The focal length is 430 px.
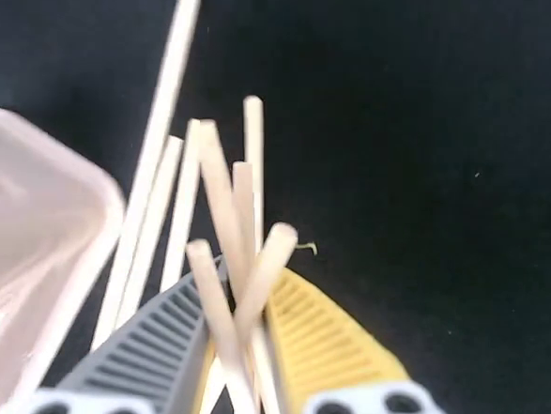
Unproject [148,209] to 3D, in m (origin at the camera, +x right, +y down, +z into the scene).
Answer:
(-0.049, 0.001, 0.164)

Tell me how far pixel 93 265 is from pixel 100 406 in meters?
0.11

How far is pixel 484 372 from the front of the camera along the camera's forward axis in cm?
16.3

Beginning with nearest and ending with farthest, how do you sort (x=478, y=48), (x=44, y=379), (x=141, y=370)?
(x=141, y=370)
(x=478, y=48)
(x=44, y=379)

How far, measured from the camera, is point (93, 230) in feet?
0.54

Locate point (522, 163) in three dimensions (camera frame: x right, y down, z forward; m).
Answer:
(0.084, -0.015, 0.150)

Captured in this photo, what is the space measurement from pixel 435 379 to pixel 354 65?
120mm

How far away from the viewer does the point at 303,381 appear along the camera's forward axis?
84 millimetres

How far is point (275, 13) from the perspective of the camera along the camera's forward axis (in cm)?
14.8

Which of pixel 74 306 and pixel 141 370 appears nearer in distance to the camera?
pixel 141 370

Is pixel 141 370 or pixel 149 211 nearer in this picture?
pixel 141 370

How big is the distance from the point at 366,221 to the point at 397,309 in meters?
0.04

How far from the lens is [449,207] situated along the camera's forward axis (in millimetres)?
155

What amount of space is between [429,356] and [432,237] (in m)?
0.05

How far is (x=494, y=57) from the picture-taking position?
145 mm

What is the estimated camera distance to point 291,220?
160mm

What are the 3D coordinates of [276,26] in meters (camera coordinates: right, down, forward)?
(0.000, -0.063, 0.148)

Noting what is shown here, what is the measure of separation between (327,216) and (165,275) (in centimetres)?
6.7

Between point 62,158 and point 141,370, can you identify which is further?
point 62,158

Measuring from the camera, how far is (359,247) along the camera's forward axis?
16.0 cm

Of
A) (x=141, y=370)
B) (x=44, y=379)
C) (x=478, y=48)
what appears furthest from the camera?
(x=44, y=379)

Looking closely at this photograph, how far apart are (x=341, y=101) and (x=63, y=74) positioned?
0.10 m

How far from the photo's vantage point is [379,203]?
0.16m
